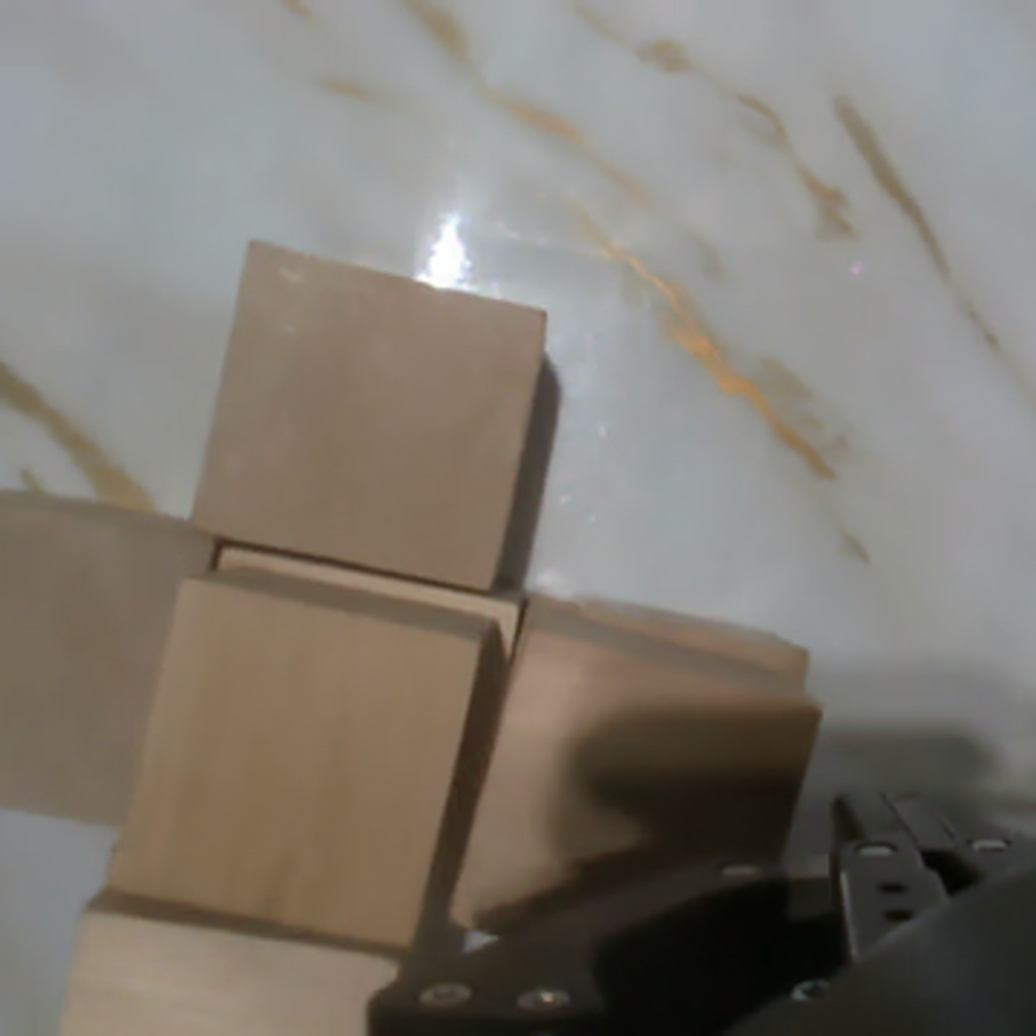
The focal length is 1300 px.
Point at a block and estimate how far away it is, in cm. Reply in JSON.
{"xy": [33, 576], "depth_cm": 24.8}
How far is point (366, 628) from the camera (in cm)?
21.0
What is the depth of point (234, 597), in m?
0.21
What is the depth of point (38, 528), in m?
0.25
